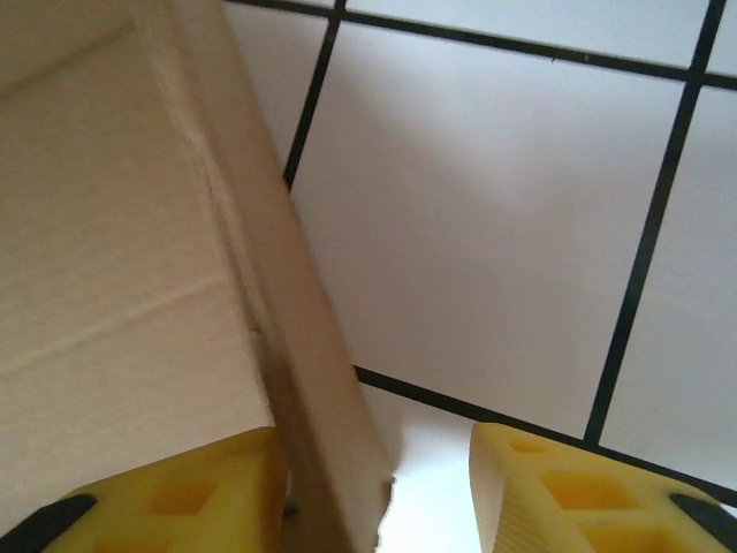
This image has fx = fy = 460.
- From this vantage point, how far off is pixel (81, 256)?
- 14.6 centimeters
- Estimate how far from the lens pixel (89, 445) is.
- 14.2 centimeters
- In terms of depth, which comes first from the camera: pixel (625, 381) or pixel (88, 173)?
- pixel (625, 381)
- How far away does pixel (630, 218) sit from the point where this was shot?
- 11.8 centimeters
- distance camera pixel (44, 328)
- 14.8 centimeters
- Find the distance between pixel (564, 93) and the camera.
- 12.3 centimeters
